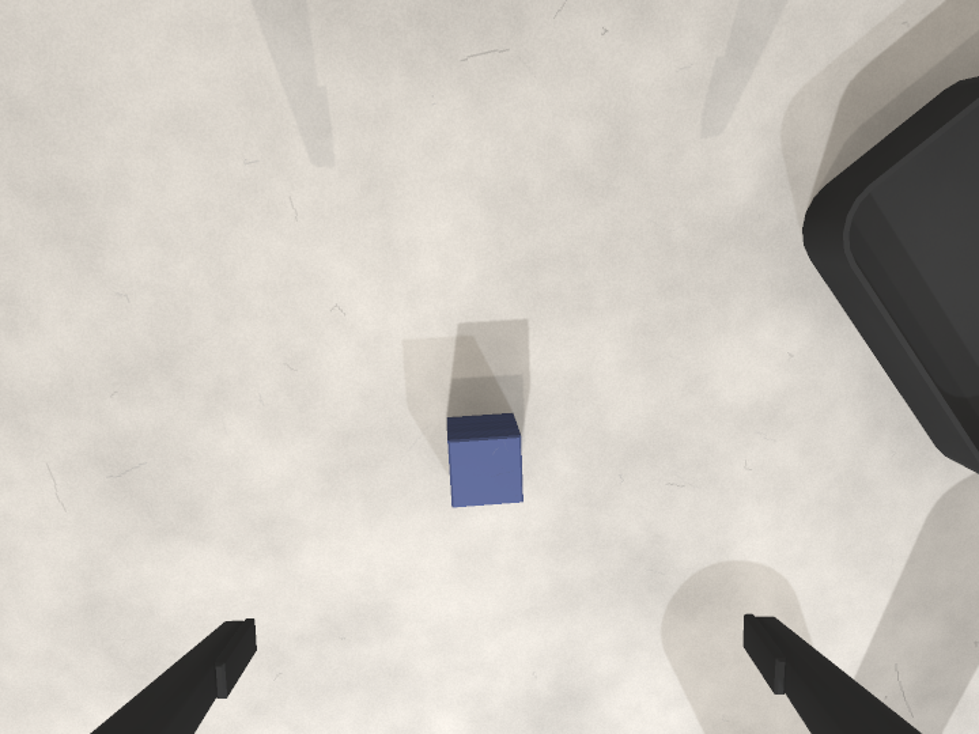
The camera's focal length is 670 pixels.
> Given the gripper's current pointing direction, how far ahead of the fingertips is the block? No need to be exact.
4 in
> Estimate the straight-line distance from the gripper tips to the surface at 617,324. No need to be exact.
6 in
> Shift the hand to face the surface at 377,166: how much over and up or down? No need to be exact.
2 in to the left, then 4 in up
